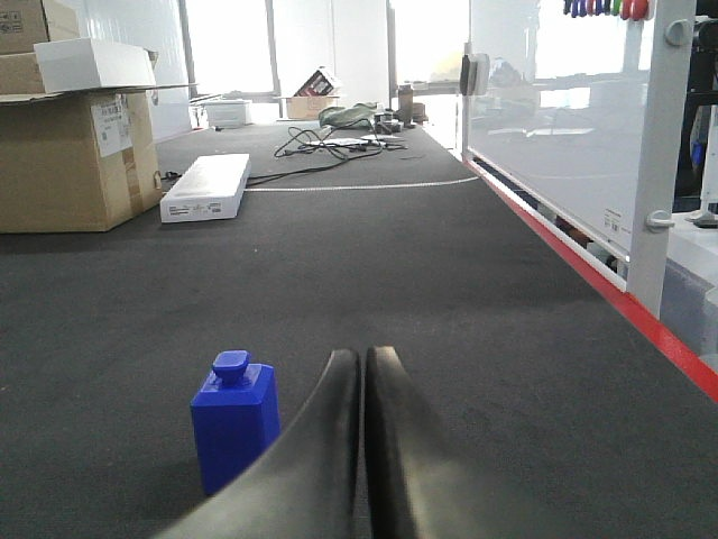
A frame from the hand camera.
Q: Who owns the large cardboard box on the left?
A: I can't tell that from the photo.
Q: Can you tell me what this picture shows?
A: It shows a dark work surface with a small blue block near the gripper's dark fingers, cardboard boxes and a white box on the left, a tangle of cables towards the back, and a whiteboard along the right side.
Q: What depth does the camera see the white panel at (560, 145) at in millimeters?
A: 924
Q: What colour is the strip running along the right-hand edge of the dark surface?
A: It's red.
